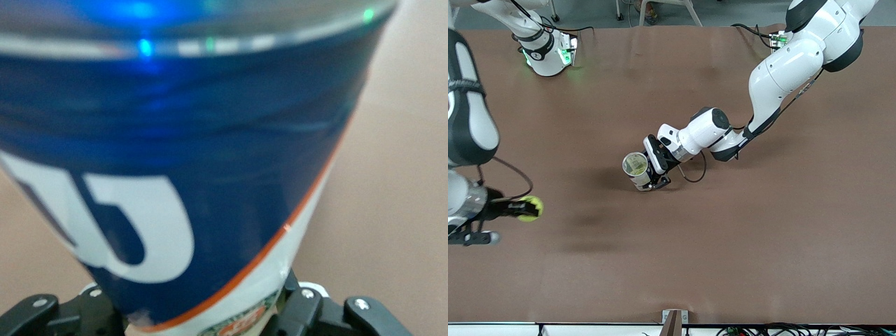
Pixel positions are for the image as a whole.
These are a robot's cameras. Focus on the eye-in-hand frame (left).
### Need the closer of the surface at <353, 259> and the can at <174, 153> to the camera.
The can at <174, 153>, I think.

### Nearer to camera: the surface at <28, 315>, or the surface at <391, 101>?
The surface at <28, 315> is closer to the camera.

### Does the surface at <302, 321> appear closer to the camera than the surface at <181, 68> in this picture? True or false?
True

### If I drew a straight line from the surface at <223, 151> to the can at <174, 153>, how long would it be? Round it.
Best guess: 3cm.

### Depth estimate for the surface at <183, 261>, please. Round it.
11cm.

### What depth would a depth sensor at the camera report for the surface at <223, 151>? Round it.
15cm.

